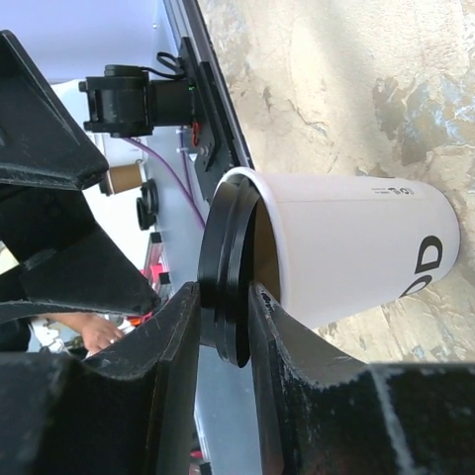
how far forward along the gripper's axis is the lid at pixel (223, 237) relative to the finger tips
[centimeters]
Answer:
1.2 centimeters forward.
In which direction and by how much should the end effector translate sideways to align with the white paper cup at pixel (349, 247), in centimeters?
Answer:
5.0 centimeters right, more or less.
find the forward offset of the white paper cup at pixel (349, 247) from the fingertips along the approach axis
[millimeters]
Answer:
The white paper cup at pixel (349, 247): 17 millimeters.
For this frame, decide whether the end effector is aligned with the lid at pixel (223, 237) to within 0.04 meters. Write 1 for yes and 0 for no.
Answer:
1
